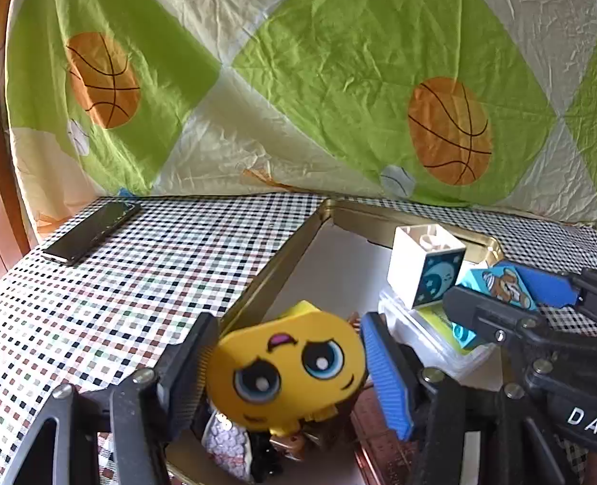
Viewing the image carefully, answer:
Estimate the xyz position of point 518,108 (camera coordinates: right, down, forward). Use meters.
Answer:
(0.343, -0.206, 0.323)

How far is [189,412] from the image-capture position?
0.07 metres

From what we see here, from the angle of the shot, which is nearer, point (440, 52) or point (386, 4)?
point (386, 4)

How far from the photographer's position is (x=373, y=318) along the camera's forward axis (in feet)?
0.35

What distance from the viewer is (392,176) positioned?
0.41 meters

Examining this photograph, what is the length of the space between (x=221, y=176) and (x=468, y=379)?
15.34 inches

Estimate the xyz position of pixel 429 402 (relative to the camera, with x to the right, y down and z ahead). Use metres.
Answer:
(0.037, 0.044, 0.067)

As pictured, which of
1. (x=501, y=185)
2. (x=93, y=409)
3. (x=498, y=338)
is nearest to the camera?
(x=93, y=409)

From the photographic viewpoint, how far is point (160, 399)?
0.213 ft

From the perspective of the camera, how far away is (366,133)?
36.8 centimetres

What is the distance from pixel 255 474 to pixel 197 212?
346 mm

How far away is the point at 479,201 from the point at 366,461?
0.45 meters

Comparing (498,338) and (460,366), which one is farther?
(460,366)

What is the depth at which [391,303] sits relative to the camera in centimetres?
17.3

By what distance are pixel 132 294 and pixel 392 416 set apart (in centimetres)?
24.3

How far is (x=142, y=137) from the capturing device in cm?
35.7

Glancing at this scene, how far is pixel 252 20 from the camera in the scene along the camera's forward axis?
0.924 ft

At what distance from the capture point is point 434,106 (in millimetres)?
336

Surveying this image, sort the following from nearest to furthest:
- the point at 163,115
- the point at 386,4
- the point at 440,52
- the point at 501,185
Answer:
the point at 386,4, the point at 440,52, the point at 163,115, the point at 501,185

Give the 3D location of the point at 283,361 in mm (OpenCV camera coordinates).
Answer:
(-5, 41, 94)

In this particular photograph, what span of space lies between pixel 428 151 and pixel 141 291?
0.39 meters

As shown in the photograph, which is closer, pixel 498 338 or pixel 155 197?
pixel 498 338

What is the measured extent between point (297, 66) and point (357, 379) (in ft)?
1.15
